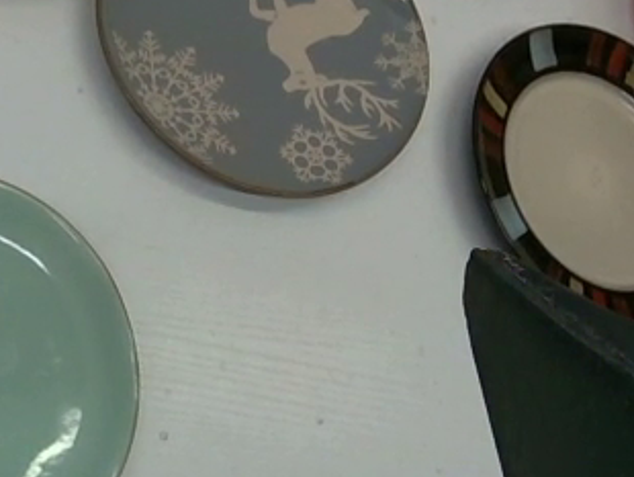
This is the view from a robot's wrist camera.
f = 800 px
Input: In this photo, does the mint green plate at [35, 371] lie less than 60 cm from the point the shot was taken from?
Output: yes
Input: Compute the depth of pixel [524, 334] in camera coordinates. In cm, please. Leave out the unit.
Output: 12.3
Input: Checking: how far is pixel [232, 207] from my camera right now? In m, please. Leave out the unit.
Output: 0.443
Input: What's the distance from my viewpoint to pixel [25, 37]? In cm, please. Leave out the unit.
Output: 41.7
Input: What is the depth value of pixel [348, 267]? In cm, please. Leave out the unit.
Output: 46.4
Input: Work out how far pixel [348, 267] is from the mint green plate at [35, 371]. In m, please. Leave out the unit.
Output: 0.183
